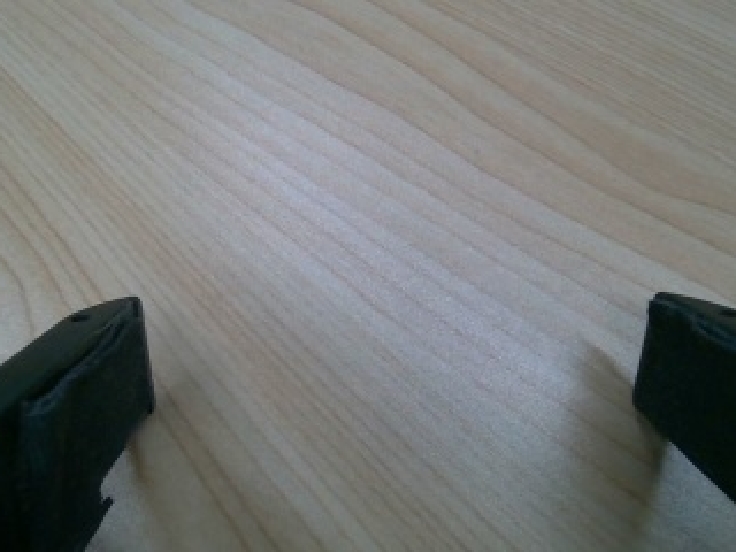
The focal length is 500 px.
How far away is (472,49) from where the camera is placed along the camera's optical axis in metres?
0.142

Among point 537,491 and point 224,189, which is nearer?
point 537,491

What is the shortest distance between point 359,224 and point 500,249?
0.032m

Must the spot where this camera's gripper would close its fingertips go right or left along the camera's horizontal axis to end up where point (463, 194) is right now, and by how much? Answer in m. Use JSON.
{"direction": "right", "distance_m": 0.018}

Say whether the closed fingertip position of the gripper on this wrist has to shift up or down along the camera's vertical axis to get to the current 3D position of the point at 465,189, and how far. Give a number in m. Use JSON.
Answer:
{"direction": "up", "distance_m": 0.027}

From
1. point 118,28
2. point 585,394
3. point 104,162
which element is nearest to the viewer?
point 585,394

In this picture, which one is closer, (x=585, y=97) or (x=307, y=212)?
(x=307, y=212)

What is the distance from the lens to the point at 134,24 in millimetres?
143

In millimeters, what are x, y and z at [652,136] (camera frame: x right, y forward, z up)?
(72, 129, 35)

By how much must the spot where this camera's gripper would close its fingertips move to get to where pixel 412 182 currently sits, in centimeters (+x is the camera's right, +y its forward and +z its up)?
(0.7, 0.7, 2.9)

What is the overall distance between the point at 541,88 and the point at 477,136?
0.026 metres

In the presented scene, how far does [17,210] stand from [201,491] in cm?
7.9

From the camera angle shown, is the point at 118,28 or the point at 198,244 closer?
the point at 198,244

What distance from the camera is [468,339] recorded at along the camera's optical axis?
10.2cm

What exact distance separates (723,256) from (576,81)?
5.8cm

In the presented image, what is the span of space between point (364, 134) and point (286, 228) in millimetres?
33

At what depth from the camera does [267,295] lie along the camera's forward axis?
10.5 cm

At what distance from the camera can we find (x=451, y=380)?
0.321ft

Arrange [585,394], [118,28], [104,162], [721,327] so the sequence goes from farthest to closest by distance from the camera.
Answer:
1. [118,28]
2. [104,162]
3. [585,394]
4. [721,327]

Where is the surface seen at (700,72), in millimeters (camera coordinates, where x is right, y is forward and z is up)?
(91, 141, 56)

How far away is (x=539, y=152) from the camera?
12.5 centimetres

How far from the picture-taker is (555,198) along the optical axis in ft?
0.390

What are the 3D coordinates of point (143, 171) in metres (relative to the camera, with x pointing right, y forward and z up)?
(-0.054, 0.118, 0.025)

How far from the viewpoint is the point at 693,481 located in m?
0.091

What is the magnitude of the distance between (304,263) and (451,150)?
1.86 inches

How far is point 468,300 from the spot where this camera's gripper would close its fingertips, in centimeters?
1.8

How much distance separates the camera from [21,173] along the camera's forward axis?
117 mm
